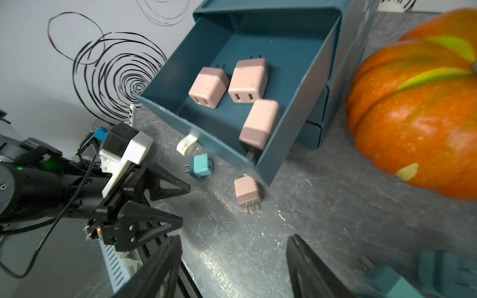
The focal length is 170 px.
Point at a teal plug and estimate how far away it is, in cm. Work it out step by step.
Pixel: (199, 166)
Opposite edges: (189, 169), (212, 163)
Span in the image = √((212 − 189)² + (169 − 163)²) = 24 px
Physical span ≈ 5.0 cm
Depth = focal length × physical span ÷ span in the image = 170 × 5.0 ÷ 24 = 35.4 cm
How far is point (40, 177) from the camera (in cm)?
19.0
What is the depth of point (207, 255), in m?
0.293
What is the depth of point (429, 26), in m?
0.214
